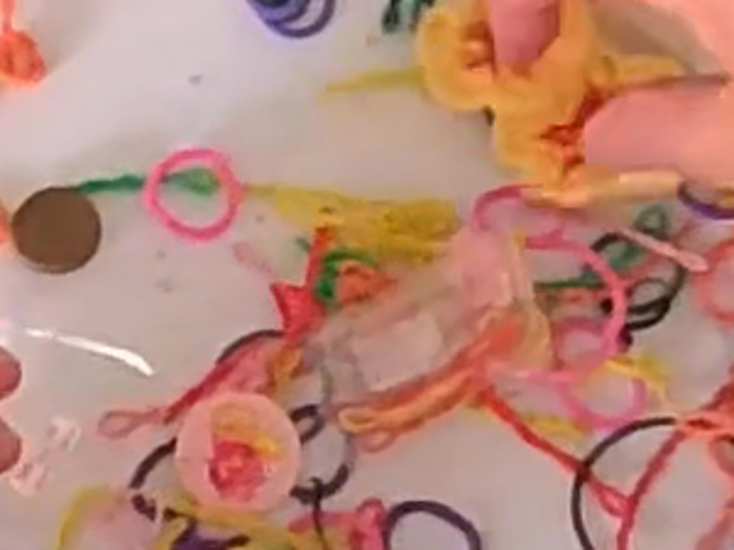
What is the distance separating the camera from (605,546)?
0.370 m

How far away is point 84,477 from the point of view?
0.360m

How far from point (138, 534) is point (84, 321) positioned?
0.168ft

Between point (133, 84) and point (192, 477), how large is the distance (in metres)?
0.102

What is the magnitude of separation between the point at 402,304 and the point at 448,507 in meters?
0.047

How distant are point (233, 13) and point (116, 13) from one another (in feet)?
0.098

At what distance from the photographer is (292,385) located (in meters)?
0.369

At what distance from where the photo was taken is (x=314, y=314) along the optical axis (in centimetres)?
37.3

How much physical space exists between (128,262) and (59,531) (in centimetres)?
6.6

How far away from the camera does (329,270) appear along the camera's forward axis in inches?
14.78

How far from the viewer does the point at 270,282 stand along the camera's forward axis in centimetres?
38.0

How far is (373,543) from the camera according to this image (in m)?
0.363

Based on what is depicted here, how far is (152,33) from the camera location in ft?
1.311

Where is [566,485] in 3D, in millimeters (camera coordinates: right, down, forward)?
(44, 47, 373)

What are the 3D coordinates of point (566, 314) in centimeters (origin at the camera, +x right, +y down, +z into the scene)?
(4.6, 0.9, 38.2)

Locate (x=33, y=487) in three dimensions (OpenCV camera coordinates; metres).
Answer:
(-0.075, 0.048, 0.356)

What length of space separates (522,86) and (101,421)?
4.96 inches

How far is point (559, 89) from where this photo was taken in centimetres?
38.4
